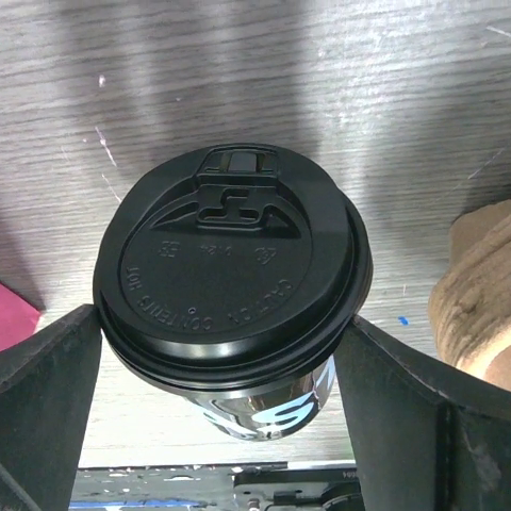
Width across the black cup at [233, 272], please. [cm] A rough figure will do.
It's about 8 centimeters across.
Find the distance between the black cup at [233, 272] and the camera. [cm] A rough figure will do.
I'd estimate 13 centimeters.
